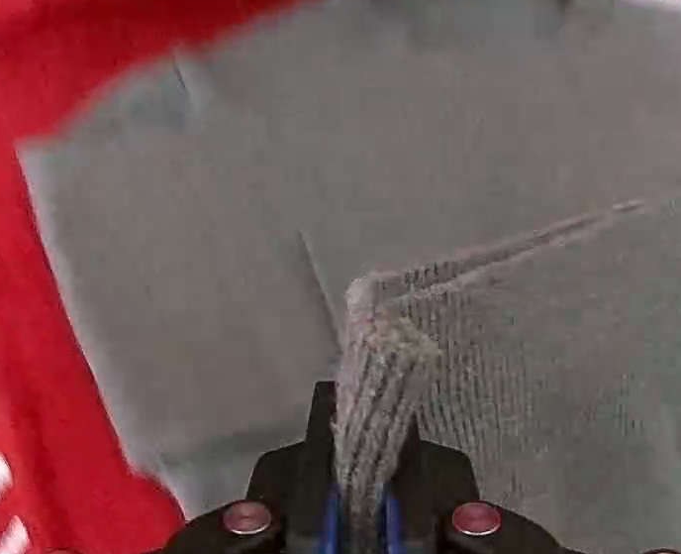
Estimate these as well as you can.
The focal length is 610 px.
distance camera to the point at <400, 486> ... 9 cm
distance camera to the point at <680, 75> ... 28 cm
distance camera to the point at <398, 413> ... 10 cm
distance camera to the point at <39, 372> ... 24 cm
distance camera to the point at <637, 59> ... 28 cm
